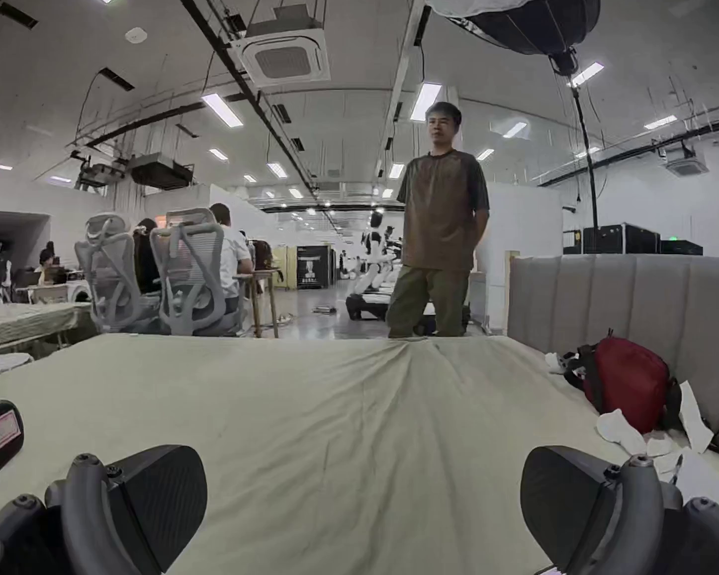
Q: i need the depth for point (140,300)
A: 1.47 m
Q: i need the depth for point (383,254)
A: 3.93 m
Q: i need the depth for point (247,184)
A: 7.59 m
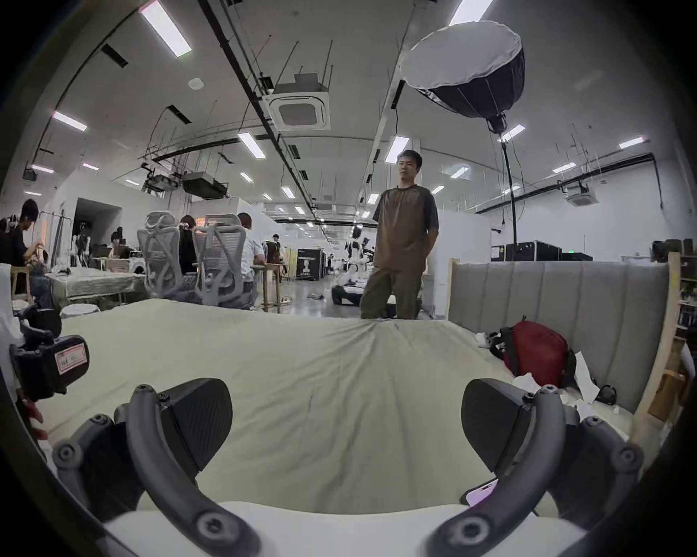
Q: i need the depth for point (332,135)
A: 5.42 m
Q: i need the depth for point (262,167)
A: 6.29 m
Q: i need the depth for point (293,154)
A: 6.32 m
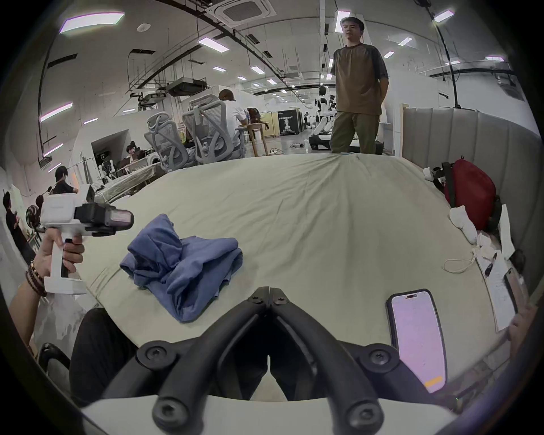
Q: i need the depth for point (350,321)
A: 0.17 m
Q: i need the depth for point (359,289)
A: 0.20 m
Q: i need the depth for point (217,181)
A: 0.73 m
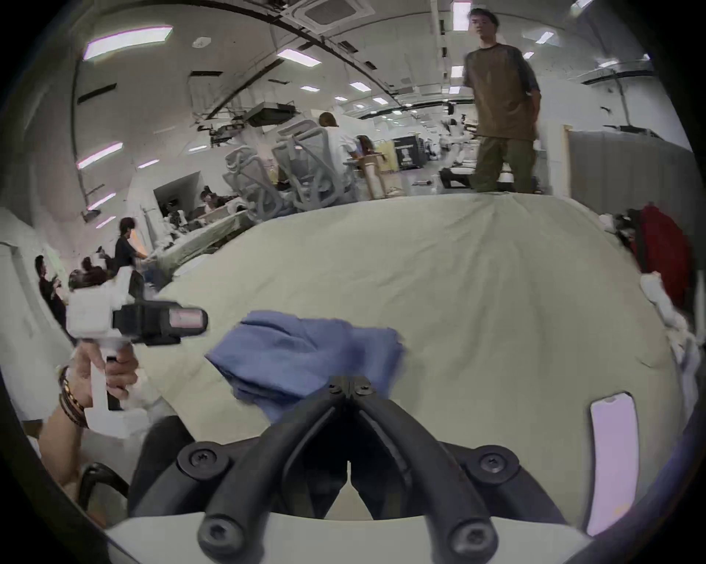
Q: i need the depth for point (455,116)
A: 2.51 m
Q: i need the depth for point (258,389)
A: 0.18 m
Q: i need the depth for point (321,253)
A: 0.60 m
